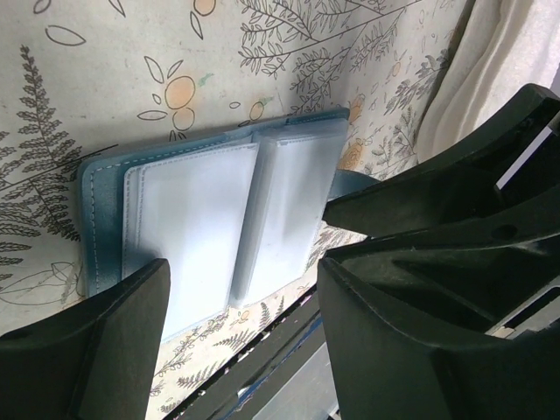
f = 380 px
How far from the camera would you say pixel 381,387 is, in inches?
Estimated at 3.2 inches.
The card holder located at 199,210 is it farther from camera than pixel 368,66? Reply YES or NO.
NO
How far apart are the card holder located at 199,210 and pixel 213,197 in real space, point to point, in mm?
Straight line: 8 millimeters.
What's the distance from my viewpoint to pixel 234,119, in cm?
Estimated at 15.4 centimeters.
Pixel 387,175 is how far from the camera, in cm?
About 33.5 centimeters from the camera.
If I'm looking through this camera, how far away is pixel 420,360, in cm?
Depth: 6.4 centimeters.
